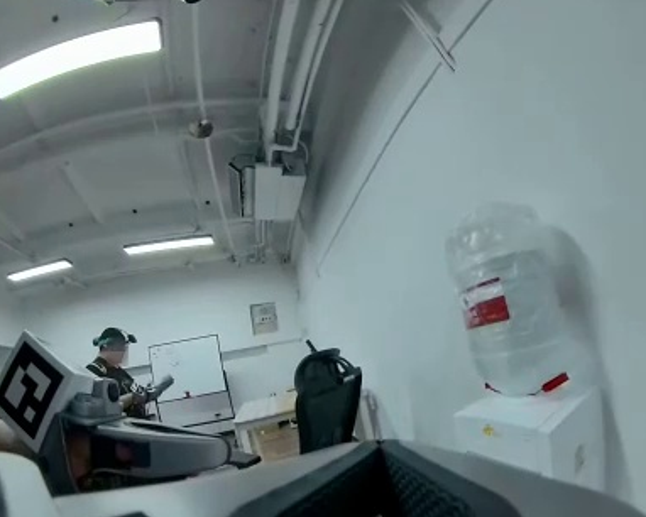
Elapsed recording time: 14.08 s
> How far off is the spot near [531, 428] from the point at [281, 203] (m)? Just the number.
3.07
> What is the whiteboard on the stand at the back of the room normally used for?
It is normally used for writing and drawing with markers that can be wiped off.
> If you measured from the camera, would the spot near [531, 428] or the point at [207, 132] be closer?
spot near [531, 428]
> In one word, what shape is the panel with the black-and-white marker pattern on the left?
Square
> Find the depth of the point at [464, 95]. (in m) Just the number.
0.82
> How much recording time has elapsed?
The elapsed recording time is 14.08 seconds.
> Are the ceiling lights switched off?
No, they are on.
